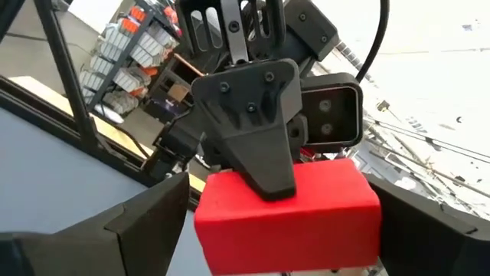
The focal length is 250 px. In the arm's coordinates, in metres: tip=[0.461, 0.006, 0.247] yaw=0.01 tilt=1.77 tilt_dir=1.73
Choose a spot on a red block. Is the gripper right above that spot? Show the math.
Red block: at (311, 231)
Spot straight below the gripper: below the picture
Offset right in the picture ≈ 0.014 m
Offset up in the picture ≈ -0.030 m, ignoring height (the point only appears above the landing spot because of the viewpoint)
Picture right, in the arm's axes = (cos(yaw), sin(yaw)) = (cos(0.01), sin(0.01)) = (1.000, 0.010)
Picture up, in the arm's axes = (-sin(yaw), cos(yaw)) = (-0.010, 1.000)
Move = offset right × picture right + offset up × picture up = 0.014 × (1.000, 0.010) + (-0.030) × (-0.010, 1.000) = (0.014, -0.030) m
Target = tip + move = (0.461, 0.006) + (0.014, -0.030) = (0.475, -0.024) m
Distance to move = √(0.014² + (-0.030)²) = 0.033 m
Lined up (within 0.02 m)? 0.033 ≥ 0.02, so no
